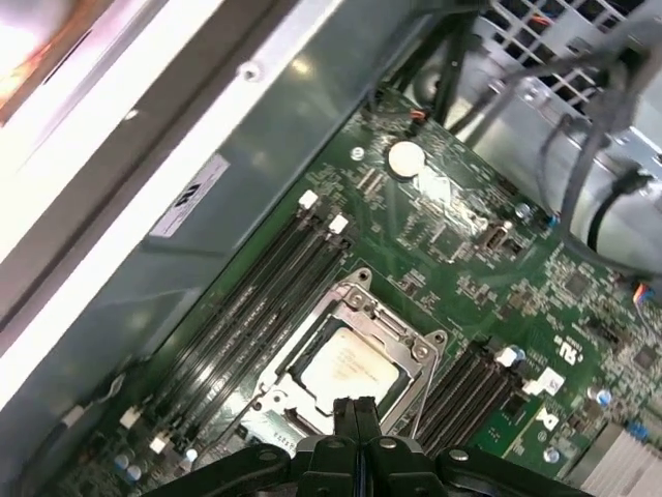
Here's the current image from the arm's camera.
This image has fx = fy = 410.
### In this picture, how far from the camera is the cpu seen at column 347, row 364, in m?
0.223 meters

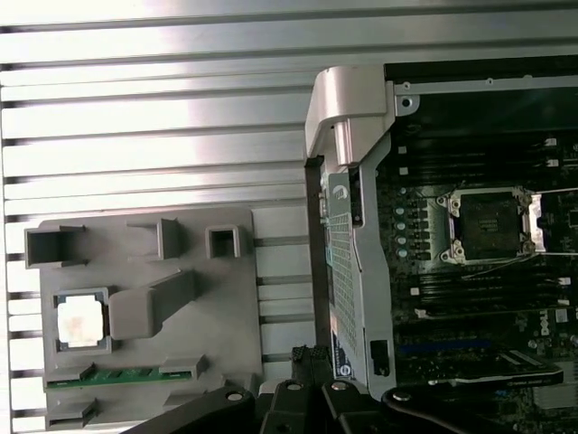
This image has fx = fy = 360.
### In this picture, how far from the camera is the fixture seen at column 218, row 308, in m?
0.364 meters

